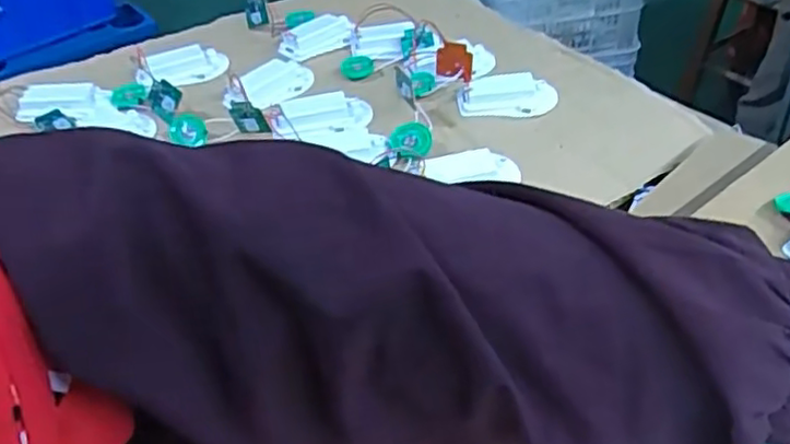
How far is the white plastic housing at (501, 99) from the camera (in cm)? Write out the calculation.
Opposite edges: (457, 96), (558, 96)
Real span ≈ 8.2 cm
Span in the image = 558 - 457 = 101 px
Focal length ≈ 710 px
Depth = focal length * real span / span in the image = 710 * 8.2 / 101 = 57.6 cm
